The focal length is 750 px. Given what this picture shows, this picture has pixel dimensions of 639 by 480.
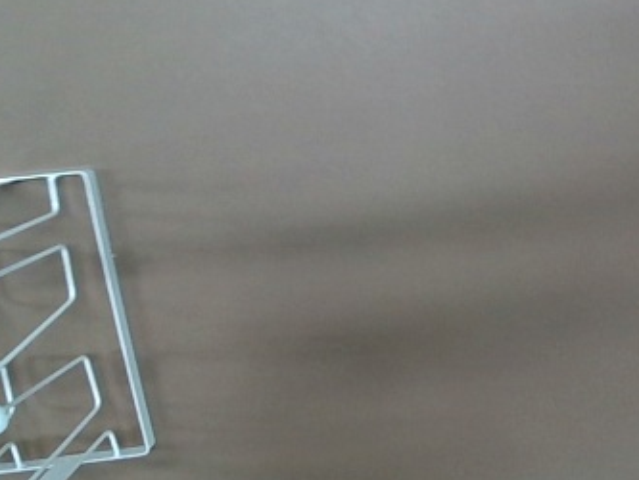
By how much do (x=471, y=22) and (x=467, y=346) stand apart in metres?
0.240

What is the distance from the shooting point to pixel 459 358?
1.856ft

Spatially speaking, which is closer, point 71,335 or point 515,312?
point 515,312

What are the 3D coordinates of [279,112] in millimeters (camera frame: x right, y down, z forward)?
(-27, -91, 538)

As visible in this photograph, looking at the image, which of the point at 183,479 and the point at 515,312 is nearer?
the point at 515,312

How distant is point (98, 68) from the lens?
547mm

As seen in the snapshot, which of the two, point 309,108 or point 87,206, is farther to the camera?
point 87,206

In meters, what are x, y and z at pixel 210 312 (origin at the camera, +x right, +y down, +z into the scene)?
(-0.080, 0.054, 0.583)

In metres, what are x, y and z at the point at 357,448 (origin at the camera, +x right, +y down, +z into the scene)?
(0.032, 0.165, 0.596)

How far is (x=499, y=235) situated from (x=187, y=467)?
0.311m

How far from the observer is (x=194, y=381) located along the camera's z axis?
0.599 meters

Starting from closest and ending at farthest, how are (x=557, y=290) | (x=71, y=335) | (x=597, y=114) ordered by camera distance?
(x=597, y=114), (x=557, y=290), (x=71, y=335)

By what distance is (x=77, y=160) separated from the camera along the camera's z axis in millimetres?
566

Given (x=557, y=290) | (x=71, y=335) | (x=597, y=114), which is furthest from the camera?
(x=71, y=335)

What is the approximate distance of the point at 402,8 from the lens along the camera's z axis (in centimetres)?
50.8

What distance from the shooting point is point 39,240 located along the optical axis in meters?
0.584

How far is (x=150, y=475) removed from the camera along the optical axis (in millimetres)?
625

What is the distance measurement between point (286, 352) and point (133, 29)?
0.257 metres

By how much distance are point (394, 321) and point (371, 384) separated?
0.181 ft

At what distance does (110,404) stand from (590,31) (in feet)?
1.500

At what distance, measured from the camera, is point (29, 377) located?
2.015 feet

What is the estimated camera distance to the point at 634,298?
53.6 centimetres

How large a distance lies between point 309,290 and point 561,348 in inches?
7.77
